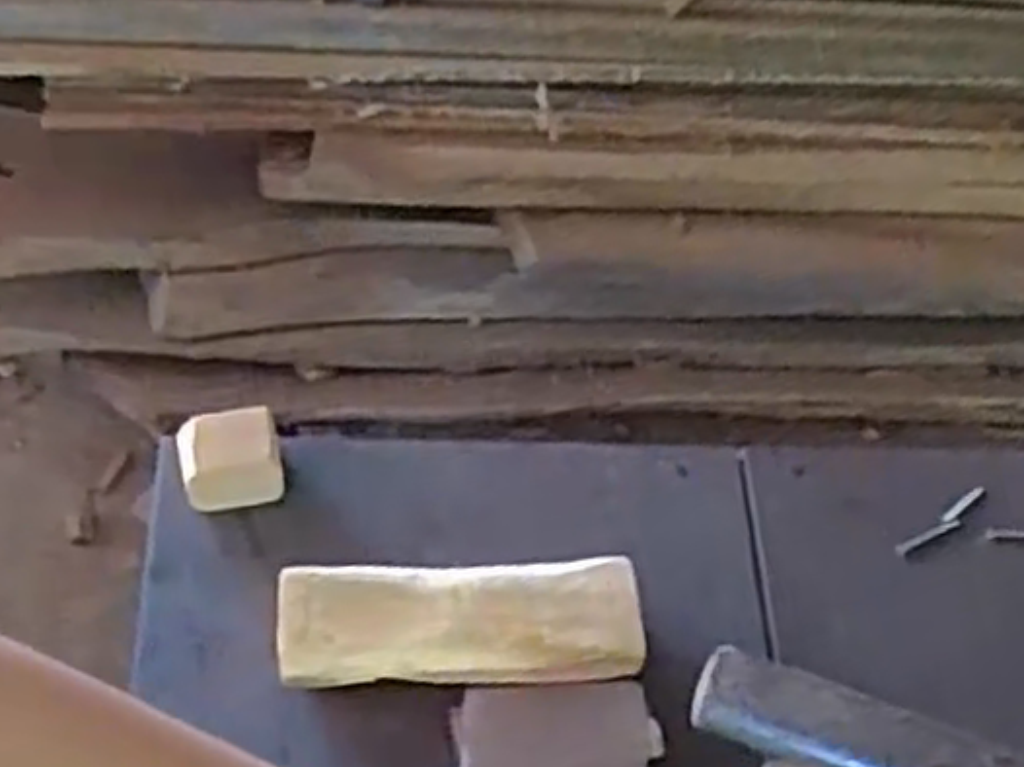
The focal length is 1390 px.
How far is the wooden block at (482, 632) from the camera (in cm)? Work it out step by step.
Edge pixels: (276, 630), (643, 619)
True size ≈ 18.1 cm
Apparent size = sqrt((643 - 276)^2 + (630 - 619)^2) = 367 px
Distance from the camera = focal length * true size / apparent size = 1390 * 18.1 / 367 = 68.6 cm
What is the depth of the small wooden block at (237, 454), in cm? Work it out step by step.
Edge pixels: (177, 470), (281, 453)
True size ≈ 5.5 cm
Apparent size = sqrt((281 - 177)^2 + (470 - 453)^2) = 105 px
Distance from the camera = focal length * true size / apparent size = 1390 * 5.5 / 105 = 72.8 cm
